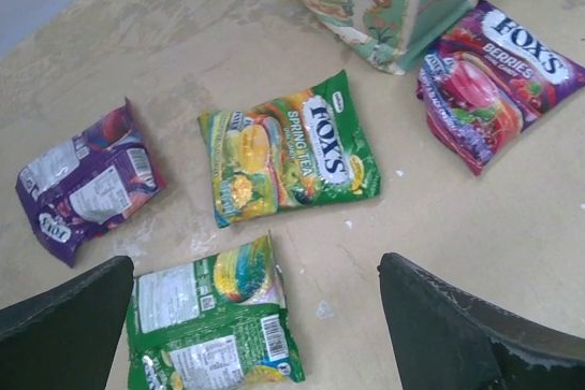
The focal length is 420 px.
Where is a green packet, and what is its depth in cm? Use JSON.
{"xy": [209, 334], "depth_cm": 36.1}
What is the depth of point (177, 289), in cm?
38.6
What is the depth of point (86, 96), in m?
0.51
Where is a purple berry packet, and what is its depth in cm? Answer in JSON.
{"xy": [90, 183], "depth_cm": 43.4}
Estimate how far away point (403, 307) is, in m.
0.12
